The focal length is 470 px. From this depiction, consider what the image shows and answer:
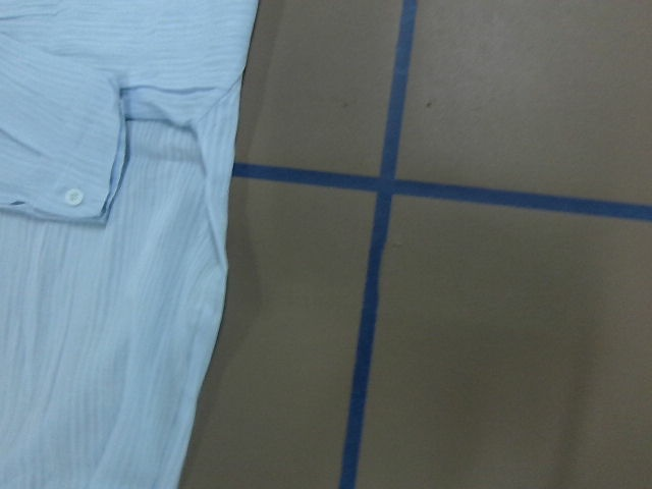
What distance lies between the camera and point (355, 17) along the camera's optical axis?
0.322 m

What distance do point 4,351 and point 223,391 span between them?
0.514ft

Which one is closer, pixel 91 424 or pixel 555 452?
pixel 555 452

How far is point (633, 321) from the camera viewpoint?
0.275m

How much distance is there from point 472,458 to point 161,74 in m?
0.320

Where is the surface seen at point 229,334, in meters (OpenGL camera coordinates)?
(-0.063, -0.059, -0.304)

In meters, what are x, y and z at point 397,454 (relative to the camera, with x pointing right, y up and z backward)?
(0.042, -0.127, -0.282)

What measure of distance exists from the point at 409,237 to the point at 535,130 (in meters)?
0.104

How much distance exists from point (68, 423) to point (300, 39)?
0.298m

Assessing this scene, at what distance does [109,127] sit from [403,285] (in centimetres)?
23.0

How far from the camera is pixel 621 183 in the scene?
285mm

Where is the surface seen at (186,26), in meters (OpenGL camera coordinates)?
(-0.099, 0.153, -0.333)

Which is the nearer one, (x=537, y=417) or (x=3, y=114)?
(x=537, y=417)

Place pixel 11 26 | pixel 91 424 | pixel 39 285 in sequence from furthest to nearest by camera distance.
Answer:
pixel 11 26, pixel 39 285, pixel 91 424

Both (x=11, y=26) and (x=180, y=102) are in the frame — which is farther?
(x=11, y=26)

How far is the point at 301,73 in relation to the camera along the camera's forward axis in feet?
1.055

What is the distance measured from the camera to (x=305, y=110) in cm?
31.8

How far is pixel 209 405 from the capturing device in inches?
11.81

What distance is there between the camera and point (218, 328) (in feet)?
1.002

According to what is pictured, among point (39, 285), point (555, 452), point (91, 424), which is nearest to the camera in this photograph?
point (555, 452)

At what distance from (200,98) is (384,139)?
0.126m

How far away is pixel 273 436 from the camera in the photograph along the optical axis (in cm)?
29.2

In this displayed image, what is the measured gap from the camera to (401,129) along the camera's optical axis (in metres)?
0.307
